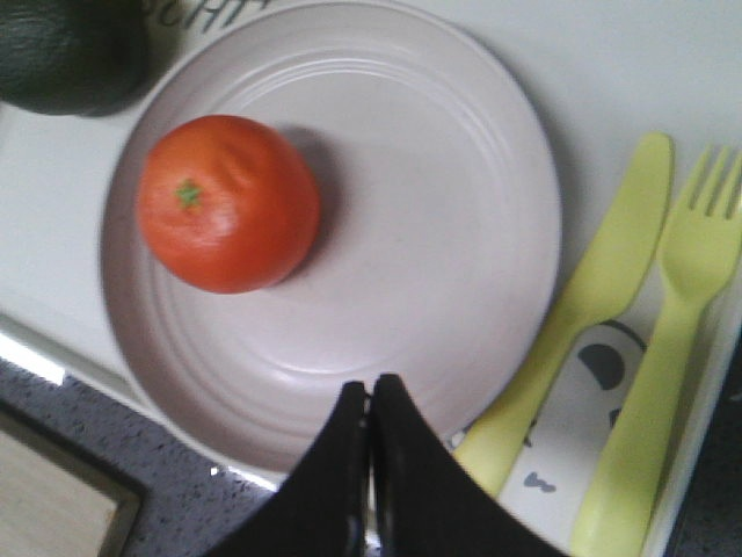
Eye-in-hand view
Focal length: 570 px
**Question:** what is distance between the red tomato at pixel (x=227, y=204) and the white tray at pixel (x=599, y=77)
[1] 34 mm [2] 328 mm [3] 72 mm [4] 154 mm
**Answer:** 4

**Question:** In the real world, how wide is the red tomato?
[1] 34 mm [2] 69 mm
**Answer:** 2

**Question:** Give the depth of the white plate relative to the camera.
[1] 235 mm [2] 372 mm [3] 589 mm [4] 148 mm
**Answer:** 1

